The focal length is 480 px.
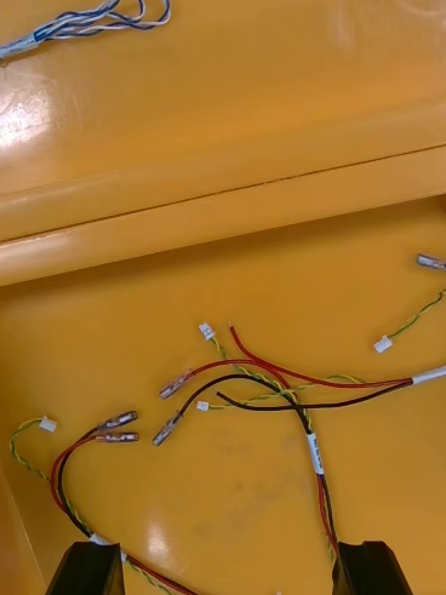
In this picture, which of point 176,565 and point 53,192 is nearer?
point 53,192

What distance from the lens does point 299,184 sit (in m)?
0.163

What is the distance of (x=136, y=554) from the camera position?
0.890 feet

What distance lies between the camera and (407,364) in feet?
0.779

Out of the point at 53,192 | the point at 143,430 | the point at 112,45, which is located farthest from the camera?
the point at 143,430

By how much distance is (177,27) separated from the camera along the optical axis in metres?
0.213

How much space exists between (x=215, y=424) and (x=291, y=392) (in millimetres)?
44

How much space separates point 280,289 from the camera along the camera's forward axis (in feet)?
0.768

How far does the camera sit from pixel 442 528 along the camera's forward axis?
10.07 inches

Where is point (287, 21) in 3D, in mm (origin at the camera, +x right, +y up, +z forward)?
(28, 118, 210)

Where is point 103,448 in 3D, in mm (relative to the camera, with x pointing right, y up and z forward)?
(-65, -83, 258)

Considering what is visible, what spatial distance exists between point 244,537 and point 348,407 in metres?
0.098

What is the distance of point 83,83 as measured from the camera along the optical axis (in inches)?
8.66

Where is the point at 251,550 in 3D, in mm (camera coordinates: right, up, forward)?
(16, -146, 266)

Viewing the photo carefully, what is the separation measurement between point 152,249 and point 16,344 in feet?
0.399

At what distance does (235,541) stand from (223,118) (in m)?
0.225

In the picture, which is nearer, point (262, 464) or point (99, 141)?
point (99, 141)

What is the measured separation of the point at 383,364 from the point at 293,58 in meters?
0.149

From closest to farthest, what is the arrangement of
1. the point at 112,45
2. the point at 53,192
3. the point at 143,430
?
the point at 53,192 → the point at 112,45 → the point at 143,430

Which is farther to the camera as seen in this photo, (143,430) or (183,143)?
(143,430)

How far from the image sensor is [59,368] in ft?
0.820

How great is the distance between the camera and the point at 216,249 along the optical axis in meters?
0.232

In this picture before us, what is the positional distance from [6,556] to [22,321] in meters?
0.135
